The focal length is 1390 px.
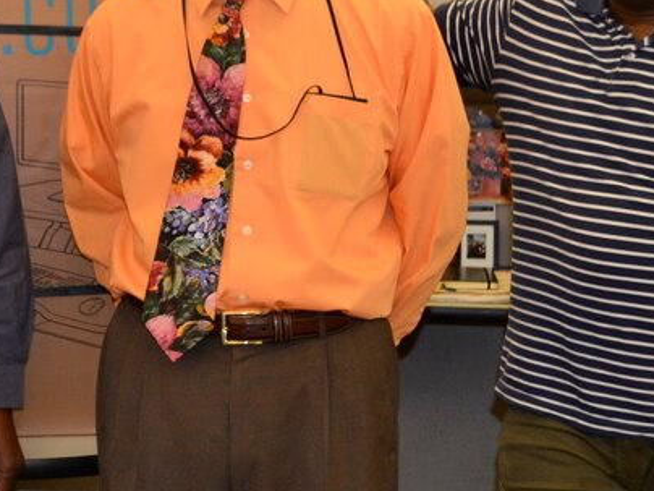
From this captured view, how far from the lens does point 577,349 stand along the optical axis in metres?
1.91

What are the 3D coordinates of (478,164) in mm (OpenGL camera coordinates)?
(334, 182, -3208)

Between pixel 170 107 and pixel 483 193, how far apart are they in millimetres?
1656

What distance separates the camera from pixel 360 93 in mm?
1708

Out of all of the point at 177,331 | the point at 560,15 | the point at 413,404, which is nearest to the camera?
the point at 177,331

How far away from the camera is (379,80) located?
173cm

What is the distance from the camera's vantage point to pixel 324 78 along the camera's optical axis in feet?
5.57

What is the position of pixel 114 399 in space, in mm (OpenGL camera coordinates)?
(-264, -192, -1710)

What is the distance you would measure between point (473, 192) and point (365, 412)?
1599 millimetres

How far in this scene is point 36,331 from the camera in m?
2.20

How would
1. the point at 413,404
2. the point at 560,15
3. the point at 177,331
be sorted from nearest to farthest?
the point at 177,331, the point at 560,15, the point at 413,404

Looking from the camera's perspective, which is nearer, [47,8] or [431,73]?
[431,73]

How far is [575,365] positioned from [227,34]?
64cm

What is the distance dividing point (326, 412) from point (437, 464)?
6.99 ft

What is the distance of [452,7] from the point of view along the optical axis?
83.8 inches

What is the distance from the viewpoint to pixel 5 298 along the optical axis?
6.13 ft

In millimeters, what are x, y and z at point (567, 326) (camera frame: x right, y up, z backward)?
(316, -108, -1922)

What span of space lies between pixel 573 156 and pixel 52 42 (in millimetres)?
815

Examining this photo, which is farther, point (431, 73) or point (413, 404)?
point (413, 404)

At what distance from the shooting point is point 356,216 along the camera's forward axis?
172 cm

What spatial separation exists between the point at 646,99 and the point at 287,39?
1.57ft

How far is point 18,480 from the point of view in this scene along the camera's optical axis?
196 centimetres

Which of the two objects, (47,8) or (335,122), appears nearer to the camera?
(335,122)
